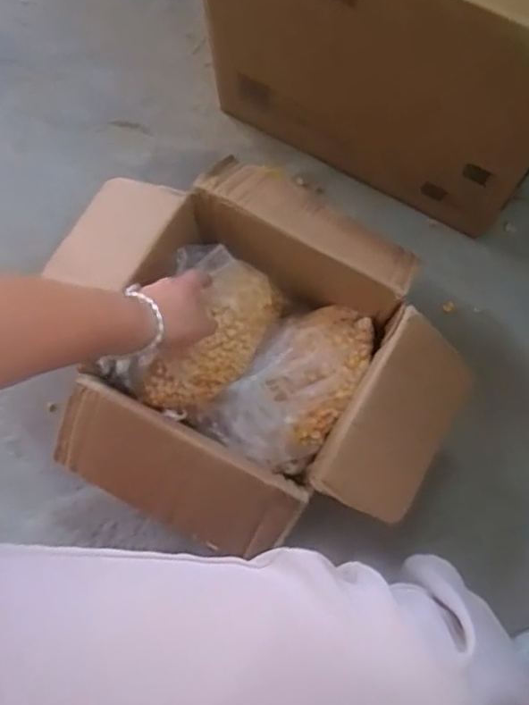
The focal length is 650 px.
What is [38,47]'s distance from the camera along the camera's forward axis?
2.845 ft

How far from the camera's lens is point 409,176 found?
74.4 cm

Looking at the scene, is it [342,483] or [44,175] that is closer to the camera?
[342,483]

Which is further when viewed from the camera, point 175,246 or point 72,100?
point 72,100

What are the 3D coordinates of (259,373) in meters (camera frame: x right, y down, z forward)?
(-0.005, 0.020, 0.660)

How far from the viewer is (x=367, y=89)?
66.4cm

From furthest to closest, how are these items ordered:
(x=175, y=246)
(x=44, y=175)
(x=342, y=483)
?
(x=44, y=175)
(x=175, y=246)
(x=342, y=483)

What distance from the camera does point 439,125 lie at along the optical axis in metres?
0.66

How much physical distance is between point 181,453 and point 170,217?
228 millimetres

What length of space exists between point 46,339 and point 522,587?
583 mm

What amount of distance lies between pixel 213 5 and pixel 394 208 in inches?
12.25

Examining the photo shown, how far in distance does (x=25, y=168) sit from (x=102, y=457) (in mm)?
427

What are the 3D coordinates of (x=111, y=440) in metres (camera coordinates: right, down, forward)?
(-0.144, 0.083, 0.617)

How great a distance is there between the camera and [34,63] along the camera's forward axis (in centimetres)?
86.0

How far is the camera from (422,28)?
55.2 centimetres

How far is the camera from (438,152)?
2.255ft

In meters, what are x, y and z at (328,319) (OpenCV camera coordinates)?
(0.068, -0.036, 0.685)

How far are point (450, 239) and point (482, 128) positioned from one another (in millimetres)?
176

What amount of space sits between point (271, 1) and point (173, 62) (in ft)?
0.91

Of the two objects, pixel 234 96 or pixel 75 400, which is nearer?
pixel 75 400

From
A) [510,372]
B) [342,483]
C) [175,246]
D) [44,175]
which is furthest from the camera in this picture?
[44,175]

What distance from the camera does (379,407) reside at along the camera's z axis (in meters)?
0.61

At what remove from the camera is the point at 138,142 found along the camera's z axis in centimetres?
83.1
